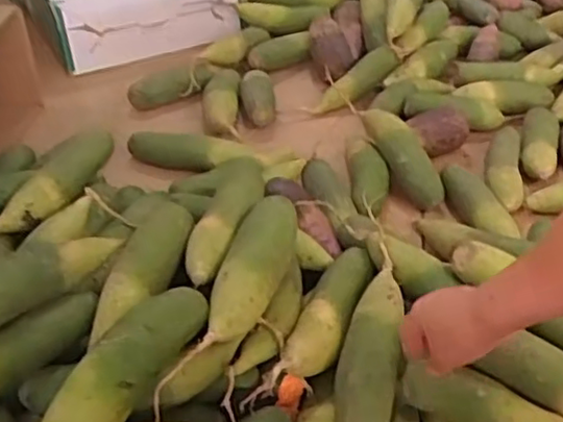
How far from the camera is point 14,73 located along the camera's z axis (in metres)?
1.194

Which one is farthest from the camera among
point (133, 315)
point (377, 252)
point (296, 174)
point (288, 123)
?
point (288, 123)

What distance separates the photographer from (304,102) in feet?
4.349

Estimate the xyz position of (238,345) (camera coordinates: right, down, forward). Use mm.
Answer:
(-42, 134, 680)

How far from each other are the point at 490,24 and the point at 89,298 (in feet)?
3.522

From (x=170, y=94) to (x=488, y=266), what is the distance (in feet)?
2.325

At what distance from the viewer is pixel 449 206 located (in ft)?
3.265

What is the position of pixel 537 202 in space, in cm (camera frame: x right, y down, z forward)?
(38.6, -1.4, 100.0)

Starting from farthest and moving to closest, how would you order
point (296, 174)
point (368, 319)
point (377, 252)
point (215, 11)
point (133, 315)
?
point (215, 11) > point (296, 174) > point (377, 252) > point (368, 319) > point (133, 315)

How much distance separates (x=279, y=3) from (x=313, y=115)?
337 millimetres

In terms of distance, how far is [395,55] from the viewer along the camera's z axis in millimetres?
1298

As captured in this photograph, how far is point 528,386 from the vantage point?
629 mm

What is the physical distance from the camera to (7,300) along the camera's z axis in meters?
0.632

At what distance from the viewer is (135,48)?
1369 millimetres

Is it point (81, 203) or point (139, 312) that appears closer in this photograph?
point (139, 312)

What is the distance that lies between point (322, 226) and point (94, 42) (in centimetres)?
67.2

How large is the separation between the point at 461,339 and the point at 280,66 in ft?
3.247

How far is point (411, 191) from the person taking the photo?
1032 mm

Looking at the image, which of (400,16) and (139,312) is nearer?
(139,312)

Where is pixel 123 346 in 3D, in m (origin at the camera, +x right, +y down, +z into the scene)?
(-0.134, 0.116, 0.596)

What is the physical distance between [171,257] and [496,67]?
845 millimetres

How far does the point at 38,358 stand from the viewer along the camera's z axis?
64.3 cm

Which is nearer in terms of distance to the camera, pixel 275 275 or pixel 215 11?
pixel 275 275
